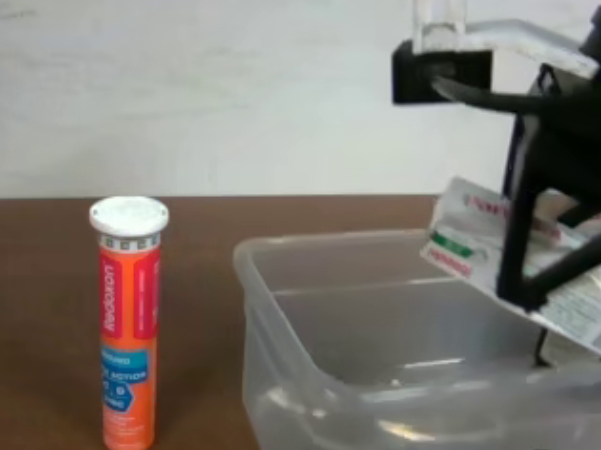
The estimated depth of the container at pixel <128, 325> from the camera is 27.9 centimeters.
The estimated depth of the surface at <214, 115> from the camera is 61.4 centimeters.
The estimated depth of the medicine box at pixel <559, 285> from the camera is 28.9 centimeters.
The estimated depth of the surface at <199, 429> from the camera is 33.9 centimeters.
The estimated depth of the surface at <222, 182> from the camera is 64.6 centimeters.
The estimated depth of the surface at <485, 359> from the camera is 43.9 centimeters.
